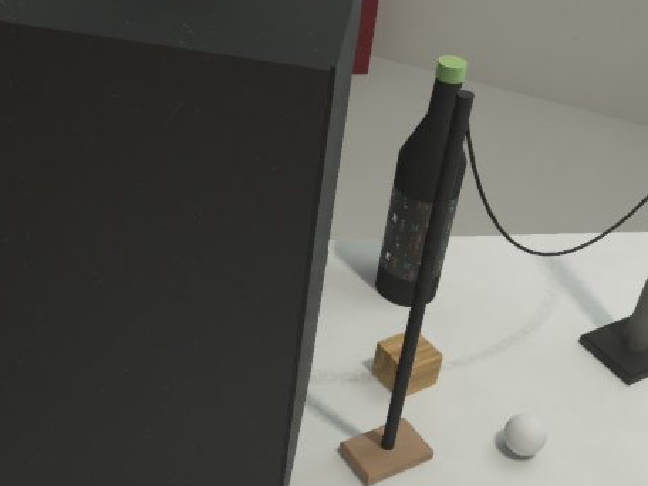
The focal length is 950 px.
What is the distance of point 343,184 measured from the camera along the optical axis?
2.870 m

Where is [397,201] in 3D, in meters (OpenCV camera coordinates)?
(0.082, -0.047, 1.069)

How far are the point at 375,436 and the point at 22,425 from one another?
35.8cm

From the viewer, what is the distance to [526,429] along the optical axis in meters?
0.939

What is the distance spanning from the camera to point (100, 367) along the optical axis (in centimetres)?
68.8

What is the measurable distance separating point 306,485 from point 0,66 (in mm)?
513

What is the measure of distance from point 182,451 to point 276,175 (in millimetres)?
269

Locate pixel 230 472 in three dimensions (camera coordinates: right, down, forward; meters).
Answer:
(-0.073, 0.181, 0.739)

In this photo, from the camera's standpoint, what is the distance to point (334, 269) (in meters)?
1.180

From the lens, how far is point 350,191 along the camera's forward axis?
2842mm

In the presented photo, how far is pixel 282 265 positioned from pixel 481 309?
0.581 metres

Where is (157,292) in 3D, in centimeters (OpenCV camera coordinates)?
(-11.3, 3.3, 63.9)

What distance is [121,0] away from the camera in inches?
22.73

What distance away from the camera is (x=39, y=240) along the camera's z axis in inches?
24.64

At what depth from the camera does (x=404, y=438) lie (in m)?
0.944

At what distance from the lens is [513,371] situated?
106.4 cm
